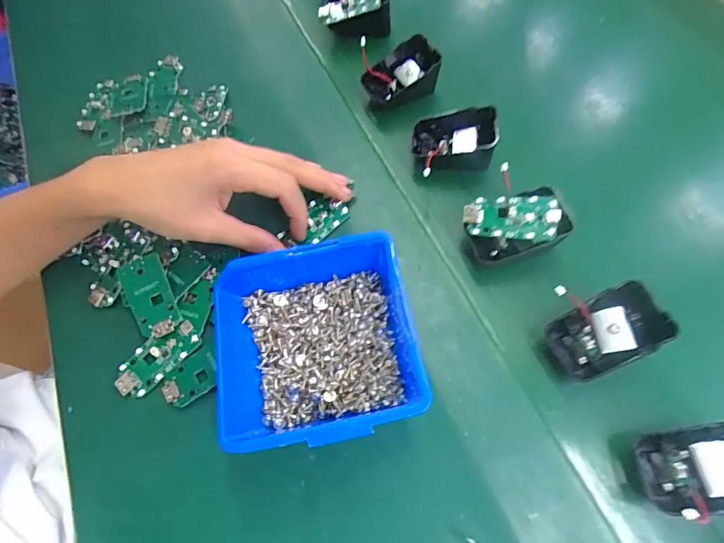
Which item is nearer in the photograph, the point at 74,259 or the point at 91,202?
the point at 91,202

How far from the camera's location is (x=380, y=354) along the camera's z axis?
0.278 metres

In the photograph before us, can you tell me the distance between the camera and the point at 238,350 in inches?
11.18

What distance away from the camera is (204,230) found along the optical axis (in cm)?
29.8

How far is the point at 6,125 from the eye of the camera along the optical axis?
729mm

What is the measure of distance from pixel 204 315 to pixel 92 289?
0.098 meters

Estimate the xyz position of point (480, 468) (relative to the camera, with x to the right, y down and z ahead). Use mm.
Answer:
(73, 121, 264)

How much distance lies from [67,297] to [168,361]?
0.371ft

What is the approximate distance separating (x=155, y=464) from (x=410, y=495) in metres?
0.169

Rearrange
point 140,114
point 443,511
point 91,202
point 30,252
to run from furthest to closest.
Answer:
point 140,114, point 30,252, point 91,202, point 443,511

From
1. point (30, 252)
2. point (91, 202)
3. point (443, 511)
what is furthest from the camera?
point (30, 252)

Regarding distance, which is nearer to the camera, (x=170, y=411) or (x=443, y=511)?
(x=443, y=511)

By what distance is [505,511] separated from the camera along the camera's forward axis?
254mm

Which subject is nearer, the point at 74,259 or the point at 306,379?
the point at 306,379

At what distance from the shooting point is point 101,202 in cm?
28.5

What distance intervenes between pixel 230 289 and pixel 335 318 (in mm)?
73

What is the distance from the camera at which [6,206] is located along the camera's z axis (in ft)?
1.040

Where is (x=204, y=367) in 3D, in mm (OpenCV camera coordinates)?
(-111, 68, 303)

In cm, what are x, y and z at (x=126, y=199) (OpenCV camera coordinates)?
(-15.3, -4.7, 27.9)

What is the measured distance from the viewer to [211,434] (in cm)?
28.5

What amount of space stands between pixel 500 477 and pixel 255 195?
0.792 ft

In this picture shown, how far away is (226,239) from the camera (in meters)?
0.312

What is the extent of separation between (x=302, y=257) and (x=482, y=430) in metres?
0.158
